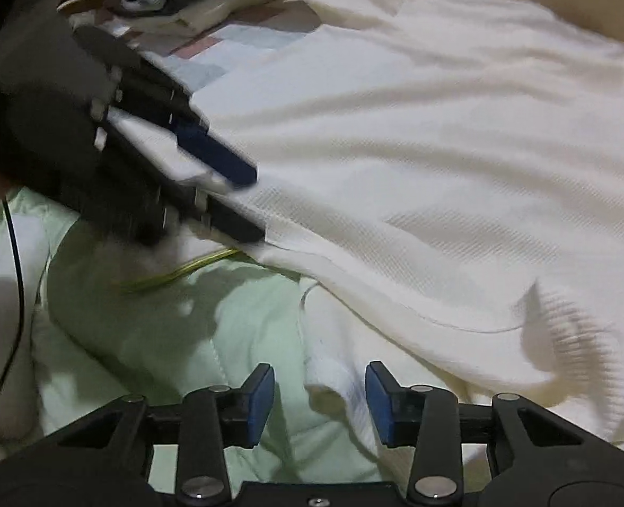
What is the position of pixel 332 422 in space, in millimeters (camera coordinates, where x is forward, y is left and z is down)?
(159, -9, 73)

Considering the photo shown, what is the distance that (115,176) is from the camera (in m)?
0.15

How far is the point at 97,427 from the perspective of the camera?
0.07 meters

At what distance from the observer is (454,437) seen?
0.07 meters

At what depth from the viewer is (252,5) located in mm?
533

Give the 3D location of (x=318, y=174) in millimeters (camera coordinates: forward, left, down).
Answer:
(279, -5, -57)

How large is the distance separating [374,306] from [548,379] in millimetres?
90

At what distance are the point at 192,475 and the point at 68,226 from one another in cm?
31.5

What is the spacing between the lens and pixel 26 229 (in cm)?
31.0

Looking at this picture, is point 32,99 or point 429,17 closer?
point 32,99

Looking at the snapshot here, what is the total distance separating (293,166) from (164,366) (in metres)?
0.17

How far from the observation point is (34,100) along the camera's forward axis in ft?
0.38

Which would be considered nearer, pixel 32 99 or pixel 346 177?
pixel 32 99

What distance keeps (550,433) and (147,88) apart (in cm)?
21.8

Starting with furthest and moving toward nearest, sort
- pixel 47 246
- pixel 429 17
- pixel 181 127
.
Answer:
pixel 429 17, pixel 47 246, pixel 181 127

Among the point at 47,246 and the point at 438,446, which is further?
the point at 47,246

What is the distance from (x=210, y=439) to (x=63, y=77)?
14.1 centimetres

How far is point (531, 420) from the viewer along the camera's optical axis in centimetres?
7.9

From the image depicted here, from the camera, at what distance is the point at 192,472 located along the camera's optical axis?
58 mm

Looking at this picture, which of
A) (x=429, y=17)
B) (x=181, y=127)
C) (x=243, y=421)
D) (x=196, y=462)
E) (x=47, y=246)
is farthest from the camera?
(x=429, y=17)

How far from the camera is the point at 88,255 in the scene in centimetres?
24.4

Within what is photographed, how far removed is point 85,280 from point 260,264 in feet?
0.42

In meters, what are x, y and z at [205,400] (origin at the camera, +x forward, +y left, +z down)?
(0.091, 0.027, 0.036)
